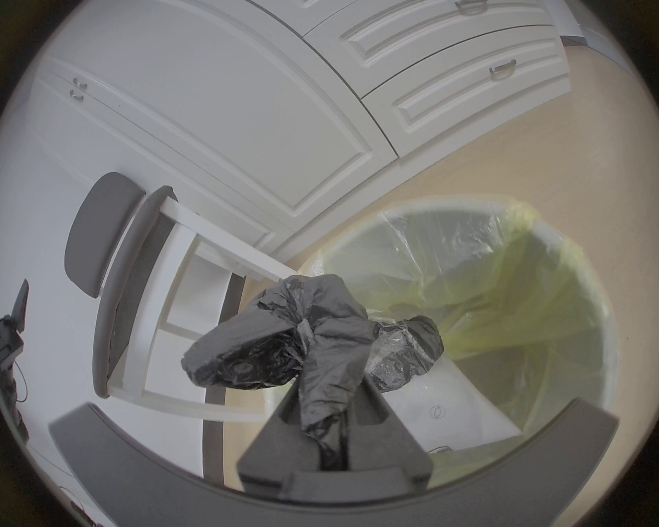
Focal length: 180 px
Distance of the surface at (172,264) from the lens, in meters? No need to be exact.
0.21 m
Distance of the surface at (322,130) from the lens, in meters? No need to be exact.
0.36 m
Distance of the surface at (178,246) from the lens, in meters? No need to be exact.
0.22 m
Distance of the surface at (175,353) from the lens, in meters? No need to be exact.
0.57 m
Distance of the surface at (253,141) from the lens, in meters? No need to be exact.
0.36 m
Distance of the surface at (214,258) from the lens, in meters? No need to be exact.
0.68 m
